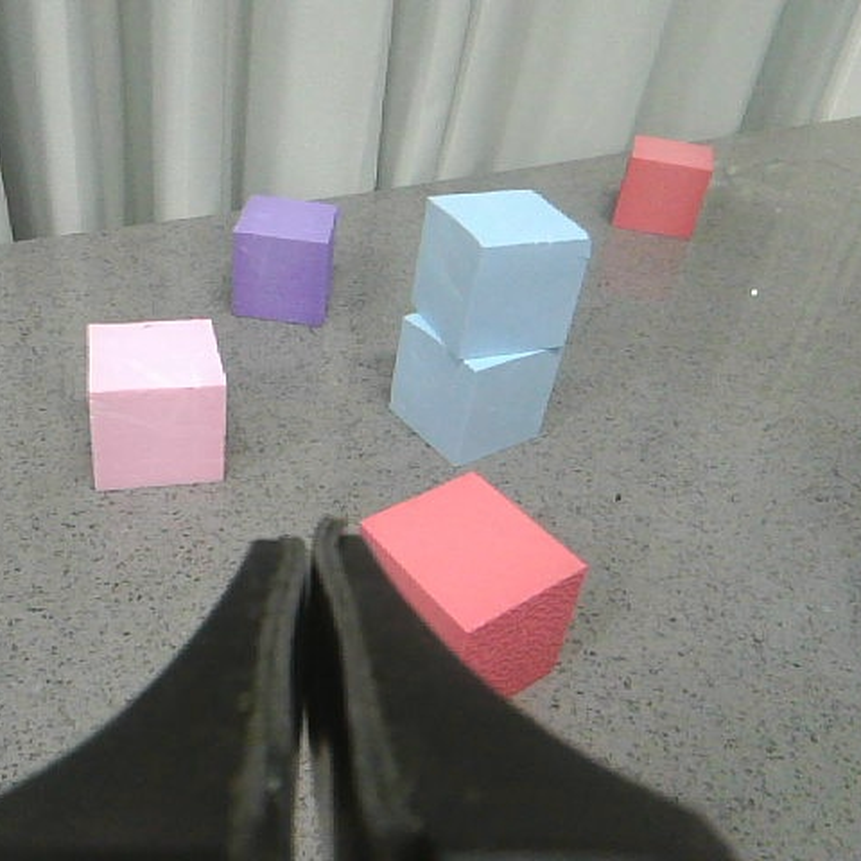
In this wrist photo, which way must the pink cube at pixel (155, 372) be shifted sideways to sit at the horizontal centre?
right
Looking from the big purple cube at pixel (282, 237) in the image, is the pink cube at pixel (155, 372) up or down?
down
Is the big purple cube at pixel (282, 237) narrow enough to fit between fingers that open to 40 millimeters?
Nope
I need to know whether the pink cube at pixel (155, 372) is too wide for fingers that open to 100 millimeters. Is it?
Nope
